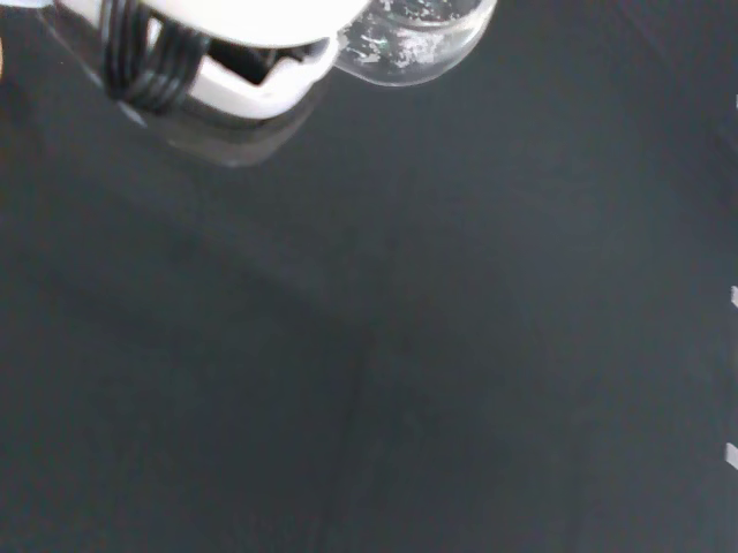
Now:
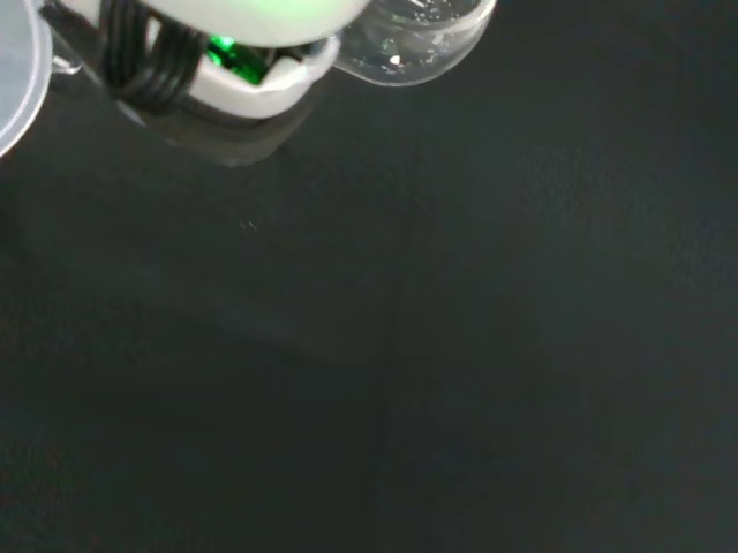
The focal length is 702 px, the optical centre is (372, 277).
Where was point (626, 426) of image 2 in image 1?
[579, 413]
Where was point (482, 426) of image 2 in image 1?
[455, 391]
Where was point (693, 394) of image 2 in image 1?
[639, 393]
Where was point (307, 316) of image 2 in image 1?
[308, 251]
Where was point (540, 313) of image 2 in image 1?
[519, 291]
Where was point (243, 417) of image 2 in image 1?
[235, 343]
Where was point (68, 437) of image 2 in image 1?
[56, 332]
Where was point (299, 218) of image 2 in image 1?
[312, 150]
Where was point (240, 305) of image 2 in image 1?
[245, 228]
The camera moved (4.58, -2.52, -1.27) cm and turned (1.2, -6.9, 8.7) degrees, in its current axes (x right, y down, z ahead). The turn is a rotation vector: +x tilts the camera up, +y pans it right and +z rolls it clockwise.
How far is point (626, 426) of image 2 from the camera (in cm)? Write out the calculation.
Match in image 1: (579, 413)
Lens distortion: small
Without the rotation = (579, 413) rotated by (-1.2, 6.9, -8.7) degrees = (696, 394)
Disparity in x = 696 − 626 = 70 px
Pixels from centre = 696 − 372 = 324 px
Depth = (focal length × move right − pixels from centre × move ahead) / disparity = (702 × 4.58 − 324 × (-1.27)) / 70 = (3215.16 − (-411.48)) / 70 = 3626.64 / 70 = 51.8 cm
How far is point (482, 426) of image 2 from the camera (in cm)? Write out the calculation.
Match in image 1: (455, 391)
Lens distortion: small
Without the rotation = (455, 391) rotated by (-1.2, 6.9, -8.7) degrees = (561, 388)
Disparity in x = 561 − 482 = 79 px
Pixels from centre = 561 − 372 = 189 px
Depth = (focal length × move right − pixels from centre × move ahead) / disparity = (702 × 4.58 − 189 × (-1.27)) / 79 = (3215.16 − (-240.03)) / 79 = 3455.19 / 79 = 43.7 cm
